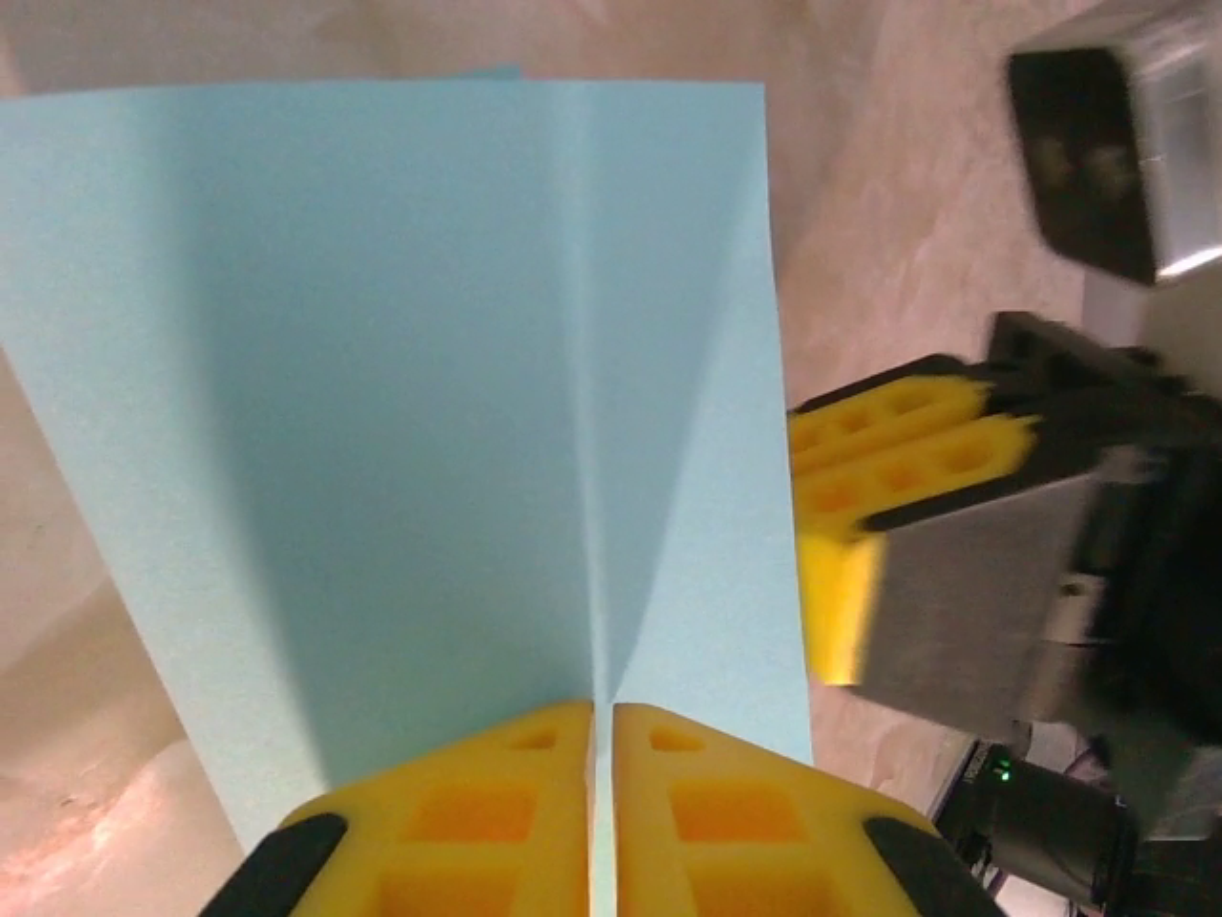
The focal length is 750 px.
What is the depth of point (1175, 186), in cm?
11.5
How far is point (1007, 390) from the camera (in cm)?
14.8
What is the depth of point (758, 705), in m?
0.115
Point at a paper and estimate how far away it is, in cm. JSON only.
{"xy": [401, 367], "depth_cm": 8.5}
